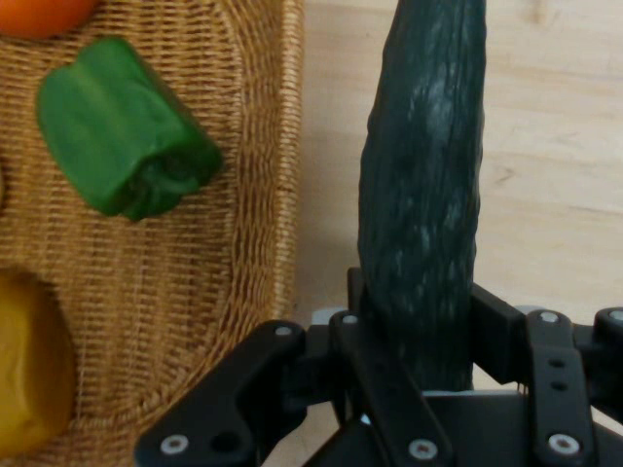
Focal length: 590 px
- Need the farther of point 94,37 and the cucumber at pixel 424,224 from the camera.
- Point 94,37.
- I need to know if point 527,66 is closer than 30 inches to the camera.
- Yes.
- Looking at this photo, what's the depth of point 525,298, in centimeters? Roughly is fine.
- 30 centimeters.
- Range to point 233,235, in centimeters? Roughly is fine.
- 32 centimeters.
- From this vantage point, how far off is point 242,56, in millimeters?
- 334 millimeters.
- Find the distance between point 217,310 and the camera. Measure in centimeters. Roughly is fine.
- 32 centimeters.
